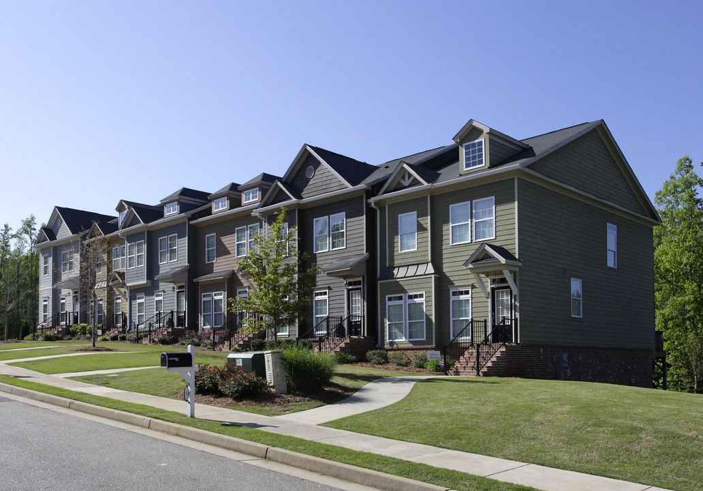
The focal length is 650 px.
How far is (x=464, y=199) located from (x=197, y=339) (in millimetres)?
17066

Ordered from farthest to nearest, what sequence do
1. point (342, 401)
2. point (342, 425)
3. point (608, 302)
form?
point (608, 302), point (342, 401), point (342, 425)

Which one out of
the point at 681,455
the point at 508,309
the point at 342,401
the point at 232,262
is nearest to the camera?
the point at 681,455

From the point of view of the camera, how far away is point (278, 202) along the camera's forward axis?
31.6 m

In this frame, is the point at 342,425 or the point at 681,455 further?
the point at 342,425

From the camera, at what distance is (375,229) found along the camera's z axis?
93.9 feet

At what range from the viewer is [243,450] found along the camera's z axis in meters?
10.2

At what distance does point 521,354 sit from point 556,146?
831cm

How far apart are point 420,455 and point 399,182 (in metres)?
18.6

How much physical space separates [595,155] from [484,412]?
19.0 metres

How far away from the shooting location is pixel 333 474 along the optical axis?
8.91 metres

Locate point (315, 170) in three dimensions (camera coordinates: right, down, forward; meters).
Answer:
(-1.71, -3.54, 30.70)

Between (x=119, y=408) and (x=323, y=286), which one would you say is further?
(x=323, y=286)

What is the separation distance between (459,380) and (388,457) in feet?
30.8

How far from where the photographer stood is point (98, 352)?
27531 millimetres

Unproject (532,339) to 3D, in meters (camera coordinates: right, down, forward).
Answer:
(6.40, 3.34, 23.09)

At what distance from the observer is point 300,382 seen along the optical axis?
16.2 meters

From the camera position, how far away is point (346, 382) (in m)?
18.0

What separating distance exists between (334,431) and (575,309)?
1652 cm

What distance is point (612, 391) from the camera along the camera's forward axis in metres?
15.2

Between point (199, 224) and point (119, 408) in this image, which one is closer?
point (119, 408)

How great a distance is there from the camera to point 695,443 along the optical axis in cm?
965

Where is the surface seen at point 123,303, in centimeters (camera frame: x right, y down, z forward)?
(-1523, 385, 4362)
